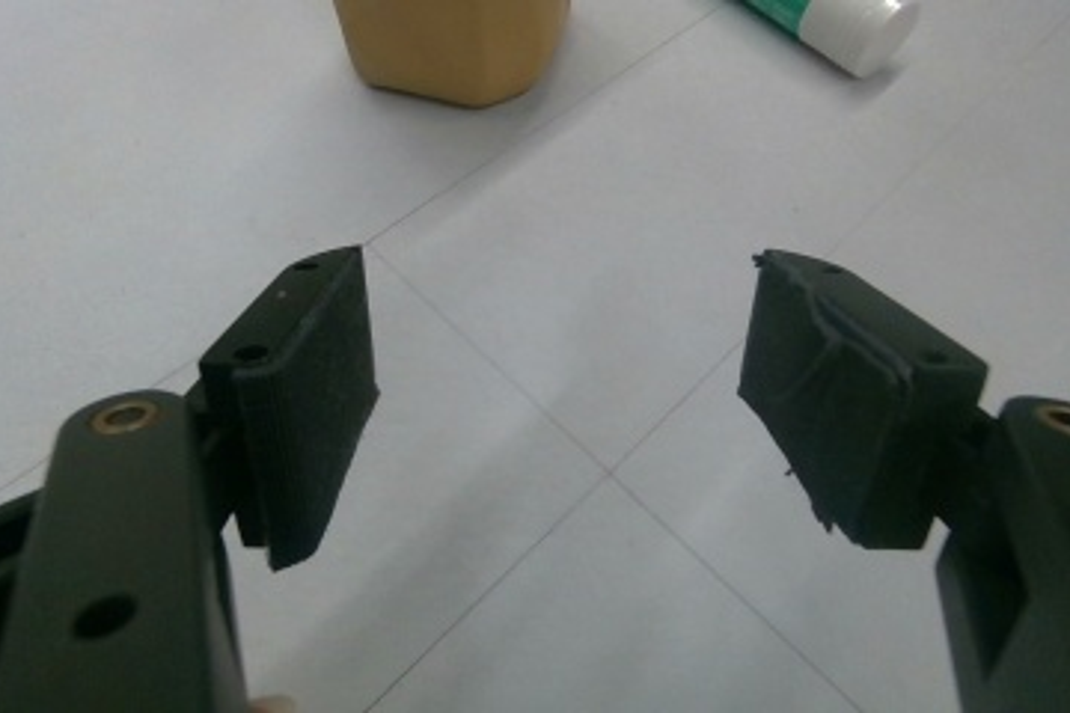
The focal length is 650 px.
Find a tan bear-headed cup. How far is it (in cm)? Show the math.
Position in the image: (450, 51)
Opposite edges: (352, 53), (551, 53)
Size in the image = 551 - 352 = 199 px
True size ≈ 6.1 cm
Depth = focal length × true size / size in the image = 650 × 6.1 / 199 = 19.9 cm
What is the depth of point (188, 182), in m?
0.193
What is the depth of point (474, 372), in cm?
16.2
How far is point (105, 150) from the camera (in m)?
0.199
